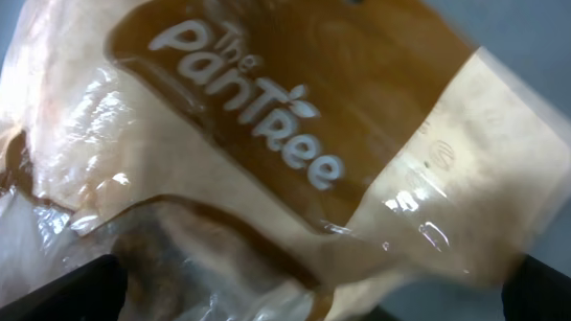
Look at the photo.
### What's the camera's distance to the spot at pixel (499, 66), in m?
0.092 metres

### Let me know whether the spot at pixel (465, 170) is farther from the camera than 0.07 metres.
yes

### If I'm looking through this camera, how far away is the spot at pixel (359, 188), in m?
0.096 metres

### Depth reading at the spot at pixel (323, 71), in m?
0.095 metres

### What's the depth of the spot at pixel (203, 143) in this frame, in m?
0.097 metres

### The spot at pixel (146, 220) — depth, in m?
0.094 metres

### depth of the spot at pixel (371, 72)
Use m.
0.095 metres

